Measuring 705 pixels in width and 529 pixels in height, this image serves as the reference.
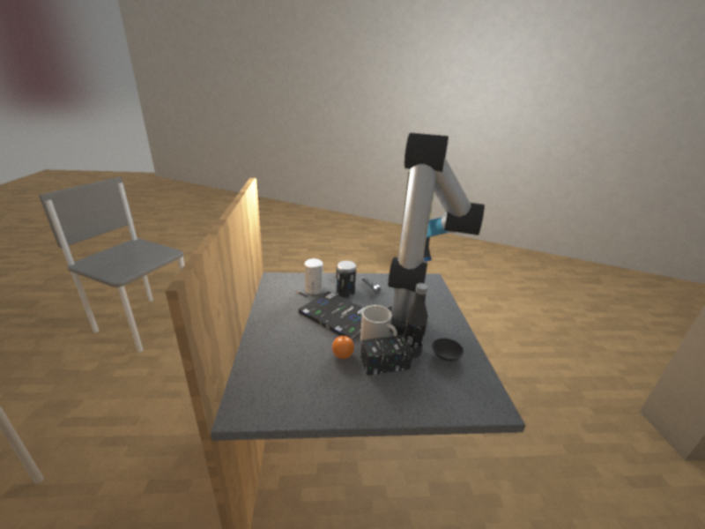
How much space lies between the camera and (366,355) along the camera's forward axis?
977mm

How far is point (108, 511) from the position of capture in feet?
4.228

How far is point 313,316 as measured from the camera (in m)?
1.183

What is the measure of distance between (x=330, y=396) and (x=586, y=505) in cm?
122.6

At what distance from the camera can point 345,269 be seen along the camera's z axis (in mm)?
1268

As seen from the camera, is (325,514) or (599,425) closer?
(325,514)

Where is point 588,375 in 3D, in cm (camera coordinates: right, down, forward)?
(133.1, 62.5, 200.6)

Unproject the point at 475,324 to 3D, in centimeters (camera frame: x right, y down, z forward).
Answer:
(82.5, 39.9, 238.4)

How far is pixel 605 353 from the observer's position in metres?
2.180

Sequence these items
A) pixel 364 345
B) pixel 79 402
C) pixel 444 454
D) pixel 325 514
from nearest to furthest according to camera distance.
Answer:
pixel 364 345
pixel 325 514
pixel 444 454
pixel 79 402

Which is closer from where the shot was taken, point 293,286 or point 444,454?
point 293,286

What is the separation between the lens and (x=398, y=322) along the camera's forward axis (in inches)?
45.20

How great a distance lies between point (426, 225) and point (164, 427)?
1.472 m

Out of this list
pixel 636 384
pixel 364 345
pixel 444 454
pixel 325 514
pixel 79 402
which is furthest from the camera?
pixel 636 384

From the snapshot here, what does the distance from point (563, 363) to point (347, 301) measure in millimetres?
1557

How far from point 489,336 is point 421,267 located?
145.4 cm

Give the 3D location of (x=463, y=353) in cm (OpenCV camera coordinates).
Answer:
(32.3, 26.1, 103.8)

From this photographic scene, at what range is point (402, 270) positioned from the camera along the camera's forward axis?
107.0cm

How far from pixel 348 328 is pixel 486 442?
3.207 ft

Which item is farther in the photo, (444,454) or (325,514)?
(444,454)

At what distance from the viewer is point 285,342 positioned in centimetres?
109.0

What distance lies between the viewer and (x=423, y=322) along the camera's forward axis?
3.269 ft

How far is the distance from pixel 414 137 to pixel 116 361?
1.959 metres
